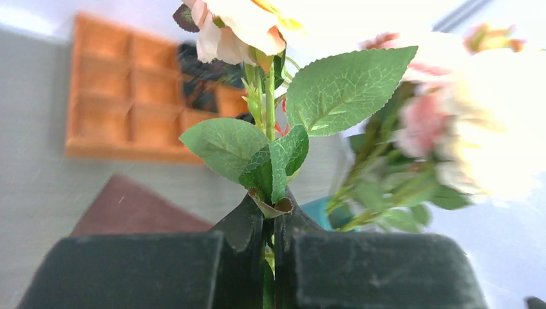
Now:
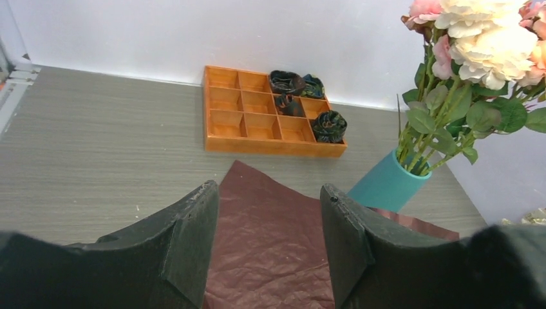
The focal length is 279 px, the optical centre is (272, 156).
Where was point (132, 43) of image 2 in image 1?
out of view
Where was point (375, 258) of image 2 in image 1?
on the gripper
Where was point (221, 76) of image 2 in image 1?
[103, 35]
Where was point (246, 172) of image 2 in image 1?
[129, 192]
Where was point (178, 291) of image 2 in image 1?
on the gripper
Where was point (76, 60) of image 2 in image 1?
out of view
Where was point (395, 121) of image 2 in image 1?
hidden
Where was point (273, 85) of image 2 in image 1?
[184, 61]
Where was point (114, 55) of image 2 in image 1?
out of view
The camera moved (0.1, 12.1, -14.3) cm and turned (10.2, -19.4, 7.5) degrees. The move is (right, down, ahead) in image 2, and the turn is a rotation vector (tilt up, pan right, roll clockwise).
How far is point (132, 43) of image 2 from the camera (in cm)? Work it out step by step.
Match in image 1: out of view, so can't triangulate
Estimated depth ≈ 65.5 cm
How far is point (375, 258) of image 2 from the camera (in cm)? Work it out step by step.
Match in image 1: it moves with the camera, so can't triangulate
Estimated depth ≈ 6.9 cm
